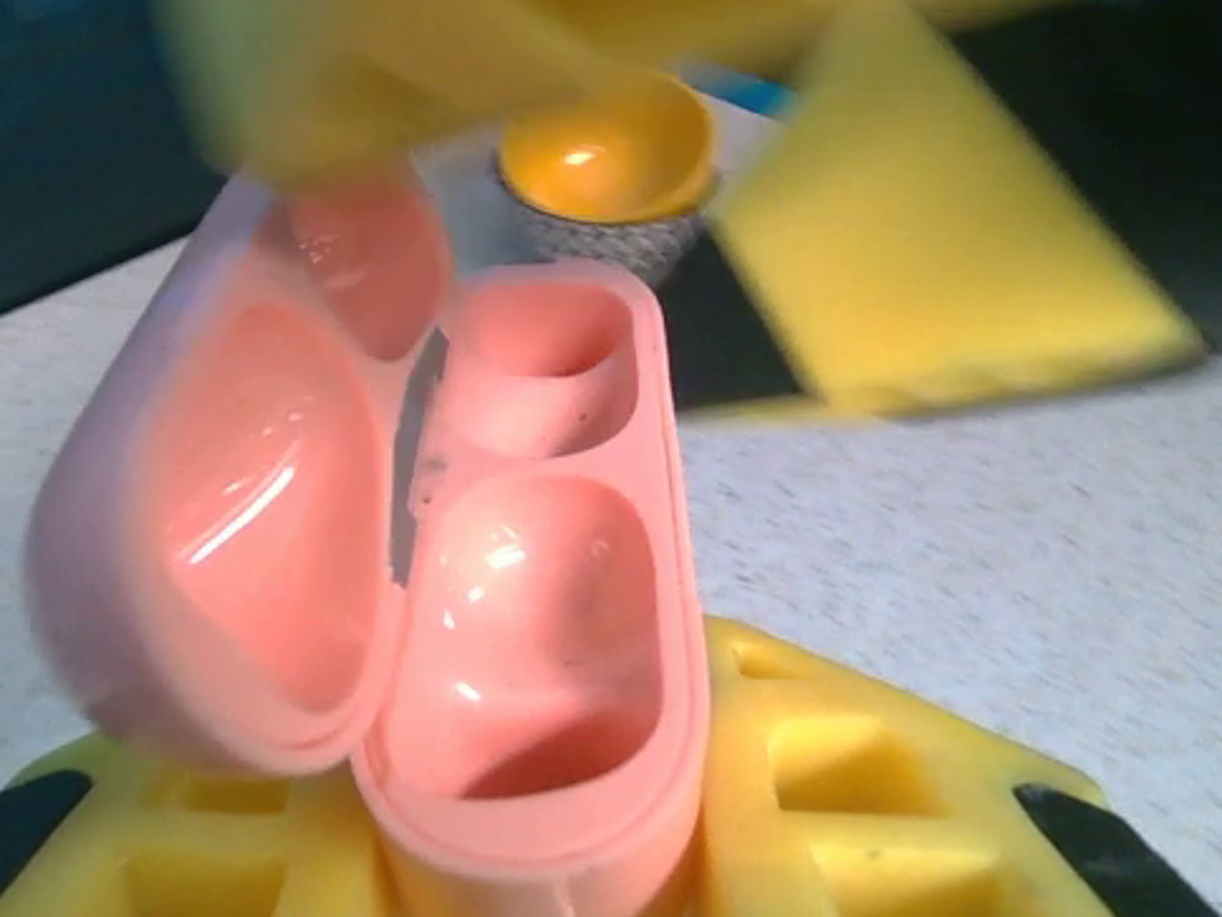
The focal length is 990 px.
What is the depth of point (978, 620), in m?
0.37
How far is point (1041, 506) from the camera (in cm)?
41.6
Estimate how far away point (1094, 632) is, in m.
0.37
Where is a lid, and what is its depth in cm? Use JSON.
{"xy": [258, 531], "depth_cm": 5.7}
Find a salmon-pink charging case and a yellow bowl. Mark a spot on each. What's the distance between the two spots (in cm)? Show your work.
Salmon-pink charging case: at (364, 511), depth: about 6.4 cm
Yellow bowl: at (617, 157), depth: about 55.0 cm
Difference in the image plane: about 11.5 cm
Depth difference = 55.0 - 6.4 = 48.6 cm
Straight-line distance = sqrt(difference in the image plane^2 + depth difference^2) = sqrt(11.5^2 + 48.6^2) = 49.9 cm
